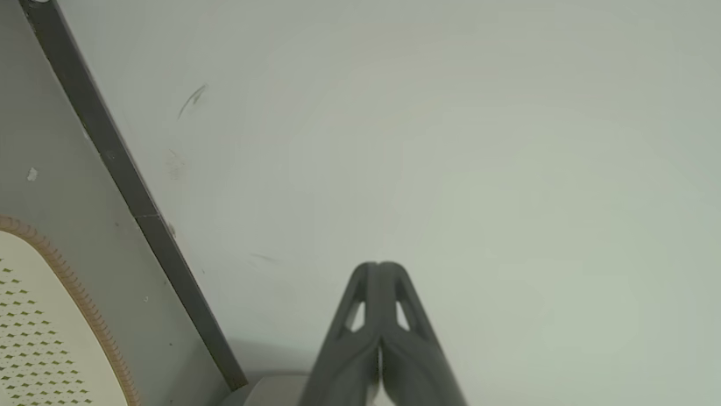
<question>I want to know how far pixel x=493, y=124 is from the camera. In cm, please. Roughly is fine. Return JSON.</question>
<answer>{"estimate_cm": 46}</answer>
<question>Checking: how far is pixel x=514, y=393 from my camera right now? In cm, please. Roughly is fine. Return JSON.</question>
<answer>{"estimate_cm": 66}</answer>
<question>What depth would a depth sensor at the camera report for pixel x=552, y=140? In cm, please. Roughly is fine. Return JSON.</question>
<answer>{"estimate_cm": 46}</answer>
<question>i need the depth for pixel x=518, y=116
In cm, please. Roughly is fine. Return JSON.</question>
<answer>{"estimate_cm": 45}</answer>
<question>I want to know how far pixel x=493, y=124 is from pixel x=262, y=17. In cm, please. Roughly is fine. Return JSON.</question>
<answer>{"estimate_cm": 27}</answer>
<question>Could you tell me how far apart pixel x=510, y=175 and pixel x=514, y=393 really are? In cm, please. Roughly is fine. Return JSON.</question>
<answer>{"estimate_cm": 38}</answer>
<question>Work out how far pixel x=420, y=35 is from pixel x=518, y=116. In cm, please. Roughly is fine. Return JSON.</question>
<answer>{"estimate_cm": 13}</answer>
